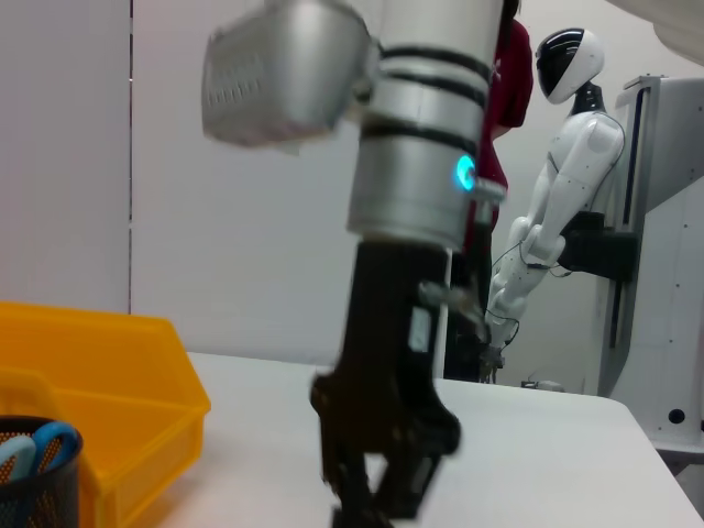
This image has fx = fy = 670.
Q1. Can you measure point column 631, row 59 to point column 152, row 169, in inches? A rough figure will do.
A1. 80 inches

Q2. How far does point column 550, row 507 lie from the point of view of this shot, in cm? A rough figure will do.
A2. About 49 centimeters.

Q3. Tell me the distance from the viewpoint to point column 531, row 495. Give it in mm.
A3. The depth is 506 millimeters.

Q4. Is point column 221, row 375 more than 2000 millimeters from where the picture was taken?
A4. no

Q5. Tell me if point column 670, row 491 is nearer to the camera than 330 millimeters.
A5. no

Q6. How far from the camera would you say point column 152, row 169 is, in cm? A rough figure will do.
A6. 82 centimeters from the camera.

